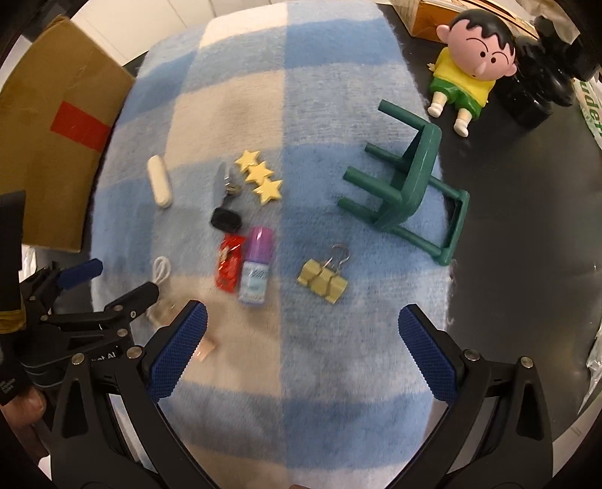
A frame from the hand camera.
Keeping the cartoon doll where it is, which way must the purple-capped bottle be moved to reach it, right or left? Answer: right
Does the purple-capped bottle measure narrower than 3 cm? Answer yes or no. Answer: yes
Taking the cartoon doll as reference, does the gold binder clip lie to the right or left of it in the picture? Answer: left
Using the gold binder clip as the anchor, which vertical direction in the image is the cartoon doll? Answer up or down. Answer: up
To land on the cartoon doll, should the purple-capped bottle move up or down on screen? Answer: up
